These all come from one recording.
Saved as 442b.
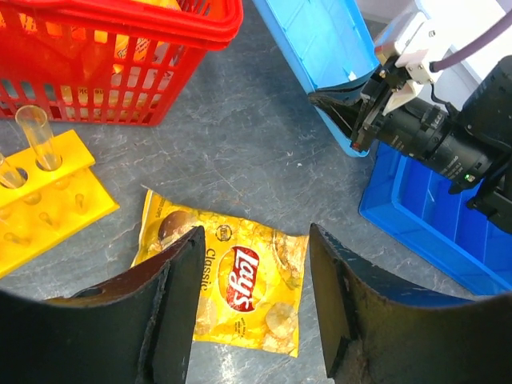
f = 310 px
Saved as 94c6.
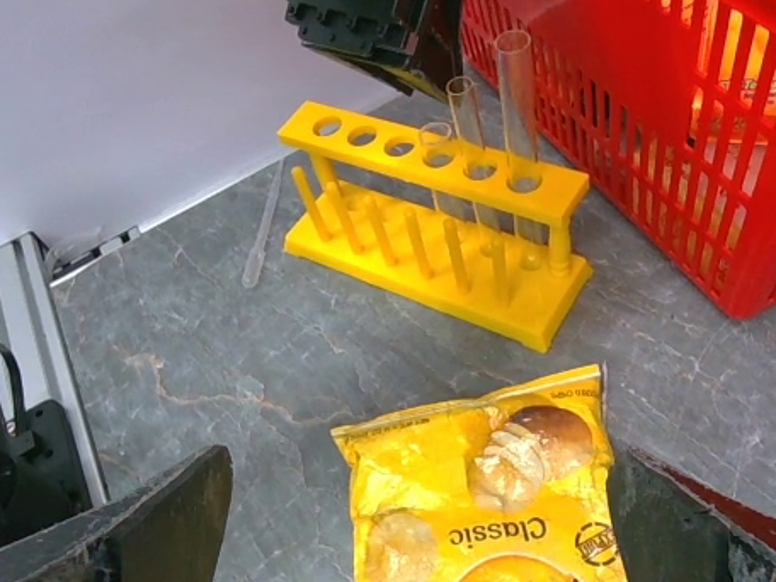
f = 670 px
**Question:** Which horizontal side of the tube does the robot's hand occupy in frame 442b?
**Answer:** right

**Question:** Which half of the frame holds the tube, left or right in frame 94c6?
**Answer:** right

